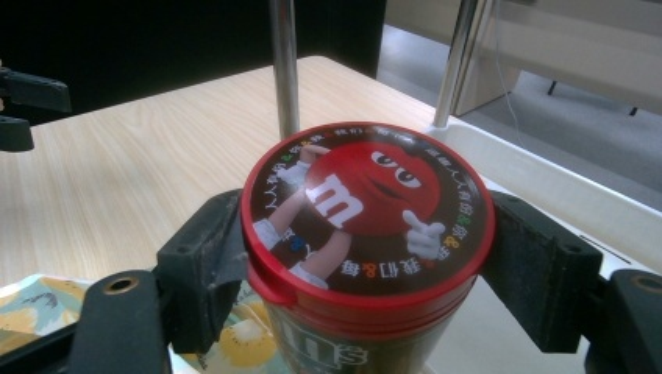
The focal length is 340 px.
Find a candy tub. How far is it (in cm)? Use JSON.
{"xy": [367, 234], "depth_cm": 7.5}
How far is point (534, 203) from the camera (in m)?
0.29
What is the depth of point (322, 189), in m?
0.08
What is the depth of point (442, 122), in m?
0.31
